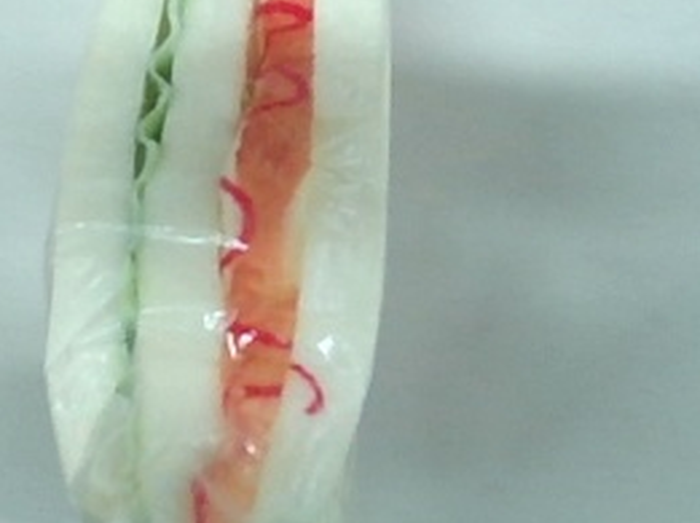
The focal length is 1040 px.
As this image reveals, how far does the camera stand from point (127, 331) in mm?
124

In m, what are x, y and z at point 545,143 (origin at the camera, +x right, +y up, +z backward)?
(0.046, 0.028, -0.250)

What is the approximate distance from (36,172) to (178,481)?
14.6 centimetres

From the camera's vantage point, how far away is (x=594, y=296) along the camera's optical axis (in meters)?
0.264

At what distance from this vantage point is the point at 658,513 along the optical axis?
0.286 metres

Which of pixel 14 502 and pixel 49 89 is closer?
pixel 49 89

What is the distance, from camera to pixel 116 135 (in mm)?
131

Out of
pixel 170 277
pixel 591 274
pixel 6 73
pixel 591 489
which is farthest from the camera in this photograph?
pixel 591 489

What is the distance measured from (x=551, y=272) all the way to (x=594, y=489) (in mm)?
63

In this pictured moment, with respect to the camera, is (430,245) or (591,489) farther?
(591,489)

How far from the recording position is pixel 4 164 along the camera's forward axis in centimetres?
24.7

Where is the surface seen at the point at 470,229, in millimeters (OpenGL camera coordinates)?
(29, 8, -256)

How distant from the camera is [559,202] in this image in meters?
0.255

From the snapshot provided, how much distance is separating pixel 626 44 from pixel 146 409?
165 mm

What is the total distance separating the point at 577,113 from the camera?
0.814 ft

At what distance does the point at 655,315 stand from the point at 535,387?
0.115 feet

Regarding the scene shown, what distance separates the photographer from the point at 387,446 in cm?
27.5

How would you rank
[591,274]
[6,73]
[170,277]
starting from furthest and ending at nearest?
1. [591,274]
2. [6,73]
3. [170,277]

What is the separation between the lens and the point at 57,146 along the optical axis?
9.67 inches

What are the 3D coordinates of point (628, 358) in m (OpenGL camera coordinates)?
(0.070, -0.024, -0.270)

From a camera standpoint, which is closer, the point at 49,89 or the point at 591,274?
the point at 49,89

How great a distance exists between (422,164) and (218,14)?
4.66 inches

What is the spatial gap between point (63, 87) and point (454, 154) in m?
0.094
